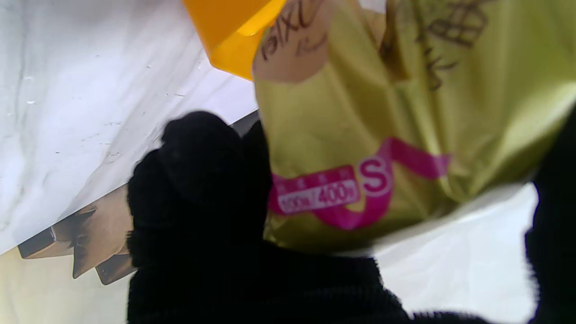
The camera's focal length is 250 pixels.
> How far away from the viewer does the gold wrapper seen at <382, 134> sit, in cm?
5.4 centimeters
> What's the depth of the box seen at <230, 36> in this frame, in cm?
14.8 centimeters
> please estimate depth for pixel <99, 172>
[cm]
38.6 centimeters
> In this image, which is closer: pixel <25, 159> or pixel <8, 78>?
pixel <8, 78>
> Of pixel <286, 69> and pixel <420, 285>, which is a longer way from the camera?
pixel <420, 285>
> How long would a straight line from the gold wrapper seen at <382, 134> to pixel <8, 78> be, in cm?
24.4 centimeters
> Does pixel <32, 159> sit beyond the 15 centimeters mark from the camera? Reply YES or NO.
YES
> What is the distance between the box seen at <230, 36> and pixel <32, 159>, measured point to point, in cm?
28.1 centimeters
